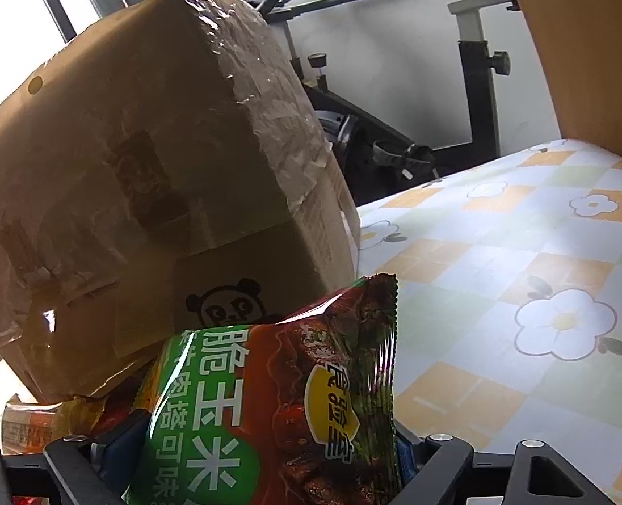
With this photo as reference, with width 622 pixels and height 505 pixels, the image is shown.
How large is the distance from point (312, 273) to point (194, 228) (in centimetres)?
6.6

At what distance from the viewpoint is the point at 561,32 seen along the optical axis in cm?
39.7

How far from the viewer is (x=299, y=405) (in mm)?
101

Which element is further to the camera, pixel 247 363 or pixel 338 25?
pixel 338 25

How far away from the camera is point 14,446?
0.785ft

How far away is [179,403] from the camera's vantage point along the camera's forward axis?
0.337 feet

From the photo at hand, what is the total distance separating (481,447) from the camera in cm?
14.9

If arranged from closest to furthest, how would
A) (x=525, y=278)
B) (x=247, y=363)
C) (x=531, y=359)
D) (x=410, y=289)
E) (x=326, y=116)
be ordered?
(x=247, y=363) → (x=531, y=359) → (x=525, y=278) → (x=410, y=289) → (x=326, y=116)

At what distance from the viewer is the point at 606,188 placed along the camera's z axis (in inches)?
11.67

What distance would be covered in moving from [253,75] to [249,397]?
0.18m

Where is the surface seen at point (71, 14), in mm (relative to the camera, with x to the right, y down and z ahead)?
(-890, -994, 1304)

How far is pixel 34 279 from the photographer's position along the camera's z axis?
0.24 meters

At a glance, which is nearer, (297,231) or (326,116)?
(297,231)

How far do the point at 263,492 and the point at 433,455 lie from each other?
1.58 inches

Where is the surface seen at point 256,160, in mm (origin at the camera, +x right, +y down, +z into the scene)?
(-25, -45, 202)

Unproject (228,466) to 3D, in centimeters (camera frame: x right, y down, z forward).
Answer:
(-1.9, 5.1, 9.1)

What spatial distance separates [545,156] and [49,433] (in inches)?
20.73

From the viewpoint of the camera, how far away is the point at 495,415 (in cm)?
16.1

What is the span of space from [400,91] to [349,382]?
1.39 m

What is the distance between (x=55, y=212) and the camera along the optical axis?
0.22 metres

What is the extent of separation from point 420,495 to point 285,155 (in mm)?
192

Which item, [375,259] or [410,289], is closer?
[410,289]

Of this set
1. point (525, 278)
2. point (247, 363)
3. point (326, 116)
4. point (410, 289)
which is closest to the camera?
point (247, 363)
